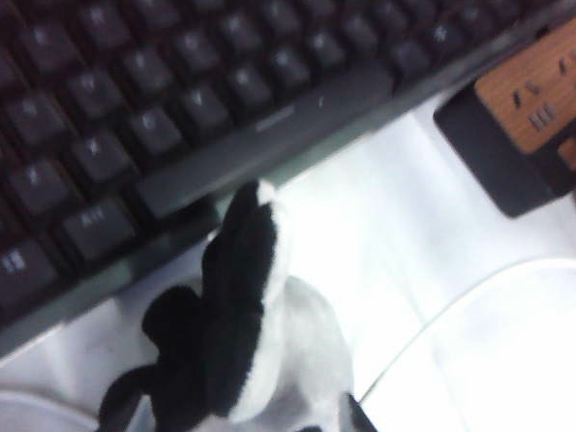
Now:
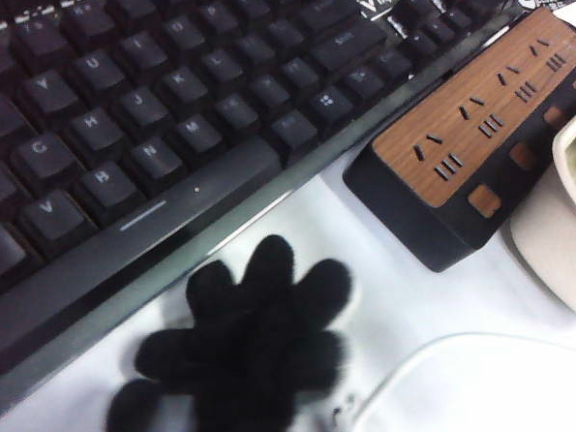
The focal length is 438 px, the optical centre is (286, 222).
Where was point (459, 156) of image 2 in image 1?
[552, 108]
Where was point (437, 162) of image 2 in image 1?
[532, 111]
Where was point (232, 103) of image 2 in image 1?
[355, 24]
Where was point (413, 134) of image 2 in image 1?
[513, 80]
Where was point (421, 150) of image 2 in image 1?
[519, 97]
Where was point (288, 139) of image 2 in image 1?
[403, 67]
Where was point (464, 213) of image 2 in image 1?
[551, 163]
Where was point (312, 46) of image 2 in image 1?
out of view
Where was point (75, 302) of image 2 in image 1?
[217, 187]
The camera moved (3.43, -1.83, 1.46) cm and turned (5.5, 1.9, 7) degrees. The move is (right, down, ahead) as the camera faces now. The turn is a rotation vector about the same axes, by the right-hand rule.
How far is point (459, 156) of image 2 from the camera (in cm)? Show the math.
Match in image 1: (552, 108)
Lens distortion: small
With the camera's turn undone = (552, 108) rotated by (-5.5, -1.9, -7) degrees = (514, 124)
Parallax in x = 514 - 459 = 55 px
Pixels from centre = 514 - 286 = 228 px
Depth = (focal length * move right - pixels from centre * move ahead) / parallax = (438 * 3.43 - 228 * 1.46) / 55 = (1502.34 - 332.88) / 55 = 1169.46 / 55 = 21.3 cm
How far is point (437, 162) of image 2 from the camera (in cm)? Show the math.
Match in image 1: (532, 111)
Lens distortion: small
With the camera's turn undone = (532, 111) rotated by (-5.5, -1.9, -7) degrees = (496, 129)
Parallax in x = 496 - 437 = 59 px
Pixels from centre = 496 - 286 = 210 px
Depth = (focal length * move right - pixels from centre * move ahead) / parallax = (438 * 3.43 - 210 * 1.46) / 59 = (1502.34 - 306.6) / 59 = 1195.74 / 59 = 20.3 cm
